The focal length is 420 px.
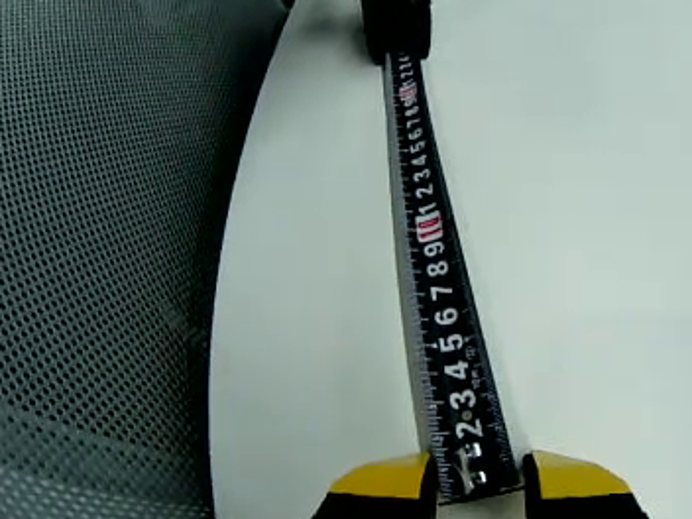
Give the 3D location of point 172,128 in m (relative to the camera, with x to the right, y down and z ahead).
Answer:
(-0.108, -0.074, 0.227)

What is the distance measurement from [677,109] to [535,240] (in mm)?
142

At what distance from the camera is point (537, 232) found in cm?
15.9

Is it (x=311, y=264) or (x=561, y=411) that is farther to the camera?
(x=311, y=264)

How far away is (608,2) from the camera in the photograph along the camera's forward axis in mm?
263

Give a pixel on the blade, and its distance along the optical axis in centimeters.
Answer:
[435,272], 15.5 centimeters

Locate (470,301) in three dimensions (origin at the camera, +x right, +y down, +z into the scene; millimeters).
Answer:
(44, 15, 144)

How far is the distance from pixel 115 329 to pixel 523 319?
16.4 centimetres

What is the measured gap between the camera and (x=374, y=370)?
5.82 inches

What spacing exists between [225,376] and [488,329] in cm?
10.7

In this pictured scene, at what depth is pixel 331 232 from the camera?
188mm

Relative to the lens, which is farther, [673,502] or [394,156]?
[394,156]

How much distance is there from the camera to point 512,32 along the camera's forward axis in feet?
0.826

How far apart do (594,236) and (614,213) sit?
1.8 cm

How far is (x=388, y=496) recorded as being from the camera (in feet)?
0.259

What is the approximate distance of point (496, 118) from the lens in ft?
0.664

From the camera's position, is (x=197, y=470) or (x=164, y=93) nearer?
(x=197, y=470)

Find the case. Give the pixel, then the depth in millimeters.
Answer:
(396, 12), 226 millimeters

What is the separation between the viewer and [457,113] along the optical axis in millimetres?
212
